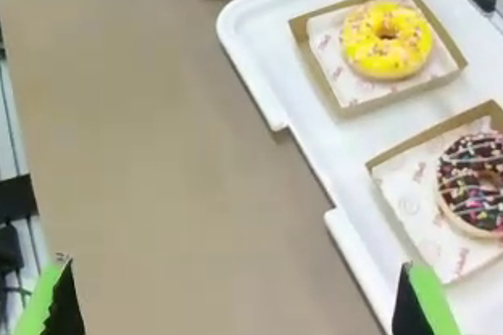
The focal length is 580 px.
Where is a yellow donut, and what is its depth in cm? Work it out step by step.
Pixel: (387, 37)
Endpoints: (342, 41), (431, 41)
Apparent span = 431 - 342 = 89 px
Actual span ≈ 9.0 cm
Distance from the camera = focal length * actual span / apparent span = 580 * 9.0 / 89 = 58.7 cm
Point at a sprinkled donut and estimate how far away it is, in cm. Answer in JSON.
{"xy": [487, 174], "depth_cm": 44.4}
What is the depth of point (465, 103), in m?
0.526
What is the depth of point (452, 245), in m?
0.448
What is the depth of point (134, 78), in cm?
63.8
